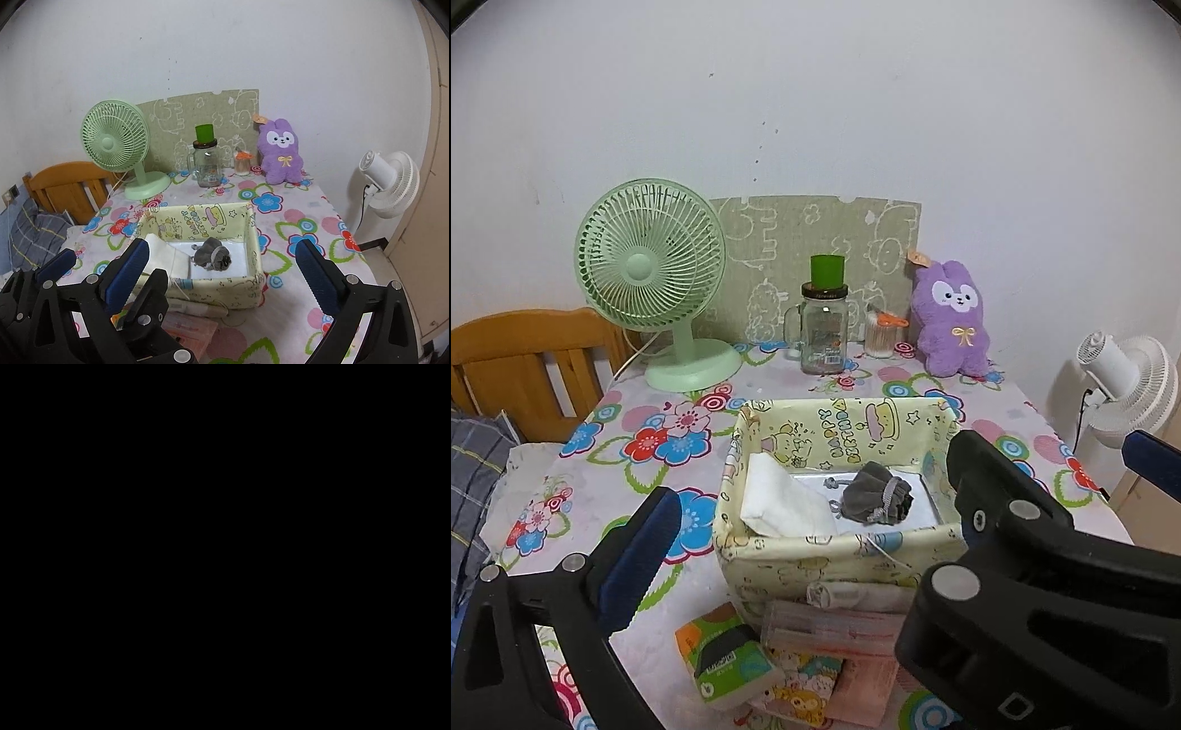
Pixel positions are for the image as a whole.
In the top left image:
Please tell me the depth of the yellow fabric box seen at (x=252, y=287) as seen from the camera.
The camera is 0.188 m from the yellow fabric box seen at (x=252, y=287).
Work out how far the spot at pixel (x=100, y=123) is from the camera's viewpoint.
It's 0.368 m away.
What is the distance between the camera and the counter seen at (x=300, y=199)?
Depth: 0.465 m.
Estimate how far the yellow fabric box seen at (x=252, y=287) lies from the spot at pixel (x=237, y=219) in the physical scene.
About 0.146 m apart.
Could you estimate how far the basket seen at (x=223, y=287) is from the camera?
I'd say 0.188 m.
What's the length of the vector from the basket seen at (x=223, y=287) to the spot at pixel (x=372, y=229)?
Around 1.223 m.
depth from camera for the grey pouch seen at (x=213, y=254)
It's roughly 0.278 m from the lens.
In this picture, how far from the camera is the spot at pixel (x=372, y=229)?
It's about 0.885 m away.
